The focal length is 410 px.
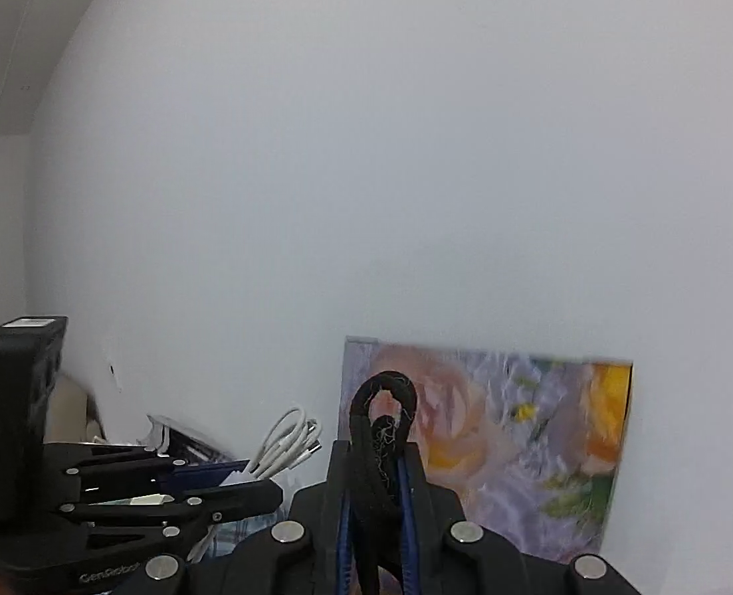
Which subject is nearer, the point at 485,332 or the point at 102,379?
the point at 485,332

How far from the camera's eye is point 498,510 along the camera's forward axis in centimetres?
31.5

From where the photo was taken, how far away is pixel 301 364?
51.6 centimetres

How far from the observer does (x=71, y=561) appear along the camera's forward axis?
0.096m

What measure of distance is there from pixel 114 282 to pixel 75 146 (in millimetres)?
649

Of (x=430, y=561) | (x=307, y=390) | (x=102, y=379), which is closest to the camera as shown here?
(x=430, y=561)

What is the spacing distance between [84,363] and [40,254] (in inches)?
30.95

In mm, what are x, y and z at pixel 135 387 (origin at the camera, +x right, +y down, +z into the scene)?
(-569, 205, 872)

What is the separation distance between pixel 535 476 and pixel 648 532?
0.152 meters

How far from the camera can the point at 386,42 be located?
408 millimetres

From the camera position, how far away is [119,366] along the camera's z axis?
0.923 meters

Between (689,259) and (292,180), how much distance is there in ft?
1.471

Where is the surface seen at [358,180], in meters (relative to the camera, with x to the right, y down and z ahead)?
(-0.009, -0.132, 0.446)

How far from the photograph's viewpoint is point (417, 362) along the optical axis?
39.3 centimetres

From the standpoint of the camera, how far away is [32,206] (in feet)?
5.052

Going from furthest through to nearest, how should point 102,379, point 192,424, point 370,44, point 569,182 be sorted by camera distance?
1. point 102,379
2. point 192,424
3. point 370,44
4. point 569,182

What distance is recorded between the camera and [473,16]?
0.345 m

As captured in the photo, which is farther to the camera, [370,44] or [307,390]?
[307,390]

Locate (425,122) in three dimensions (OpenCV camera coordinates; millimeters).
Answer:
(60, -182, 391)

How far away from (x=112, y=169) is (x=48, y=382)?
959 millimetres

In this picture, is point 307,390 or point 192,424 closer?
point 307,390

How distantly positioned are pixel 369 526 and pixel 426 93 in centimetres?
40.8

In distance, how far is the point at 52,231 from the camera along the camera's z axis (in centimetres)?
128.3
